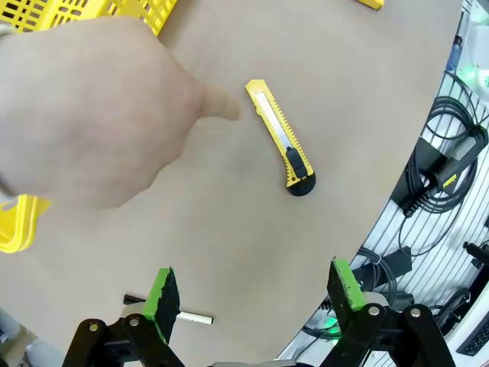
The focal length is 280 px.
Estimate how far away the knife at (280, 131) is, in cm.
32.5
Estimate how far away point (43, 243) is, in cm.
35.2
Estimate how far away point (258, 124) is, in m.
0.31
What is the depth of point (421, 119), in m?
0.31
